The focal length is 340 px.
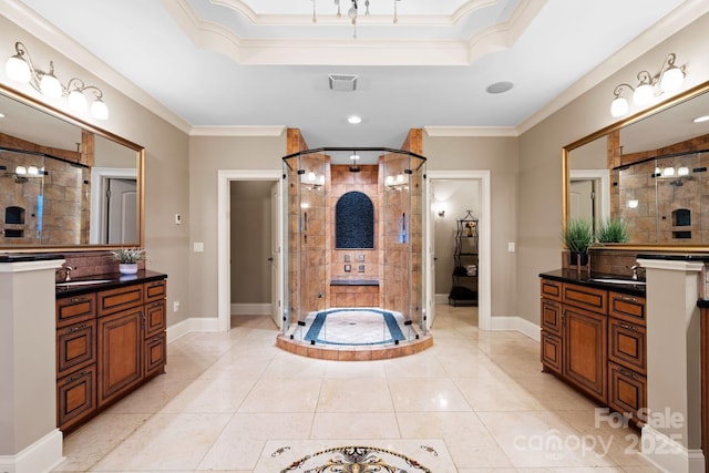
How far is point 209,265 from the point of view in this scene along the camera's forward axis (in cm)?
450

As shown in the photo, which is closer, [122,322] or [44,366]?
[44,366]

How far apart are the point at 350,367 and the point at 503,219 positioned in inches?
111

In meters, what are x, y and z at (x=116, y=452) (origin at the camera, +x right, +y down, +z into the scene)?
(-1.34, 1.22, 1.94)

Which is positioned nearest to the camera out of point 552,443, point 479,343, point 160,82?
point 552,443

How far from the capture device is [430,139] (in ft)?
15.1

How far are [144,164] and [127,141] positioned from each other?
32 cm

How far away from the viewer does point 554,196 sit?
149 inches

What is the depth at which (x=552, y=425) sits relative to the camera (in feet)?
7.23

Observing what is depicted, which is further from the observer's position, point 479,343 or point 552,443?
point 479,343

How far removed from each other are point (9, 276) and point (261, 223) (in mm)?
3792

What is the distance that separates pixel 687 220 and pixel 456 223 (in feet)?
13.9

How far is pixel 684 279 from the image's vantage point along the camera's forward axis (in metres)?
1.68

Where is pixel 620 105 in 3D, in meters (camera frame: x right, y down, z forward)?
(2.11, -1.04, 2.73)

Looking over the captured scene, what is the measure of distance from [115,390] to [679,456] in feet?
11.0

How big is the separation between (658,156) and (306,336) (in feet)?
11.6

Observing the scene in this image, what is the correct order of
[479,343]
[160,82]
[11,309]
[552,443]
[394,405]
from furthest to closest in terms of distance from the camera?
[479,343], [160,82], [394,405], [552,443], [11,309]

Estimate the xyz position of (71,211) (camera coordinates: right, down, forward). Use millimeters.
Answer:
(-2221, -200, 2701)

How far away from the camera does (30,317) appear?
5.62ft

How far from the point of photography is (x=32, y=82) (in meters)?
2.38

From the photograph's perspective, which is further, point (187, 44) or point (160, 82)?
point (160, 82)

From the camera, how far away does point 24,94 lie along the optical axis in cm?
232

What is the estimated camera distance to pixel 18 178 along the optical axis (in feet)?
7.48
